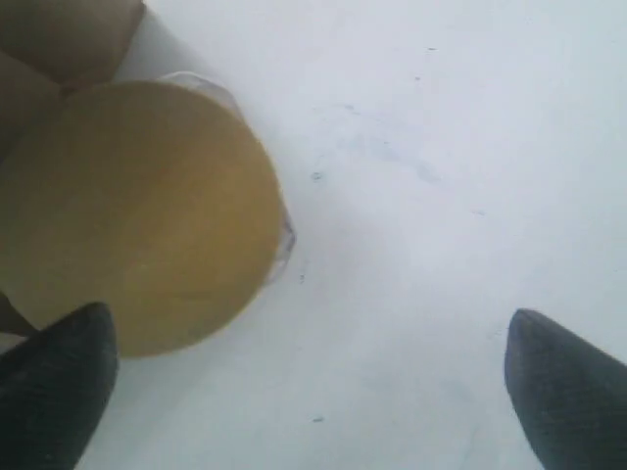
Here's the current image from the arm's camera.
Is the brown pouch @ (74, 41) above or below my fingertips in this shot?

above

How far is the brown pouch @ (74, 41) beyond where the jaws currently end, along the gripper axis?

13.3 cm

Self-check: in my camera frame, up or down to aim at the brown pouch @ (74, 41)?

up

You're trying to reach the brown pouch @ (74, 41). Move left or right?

left

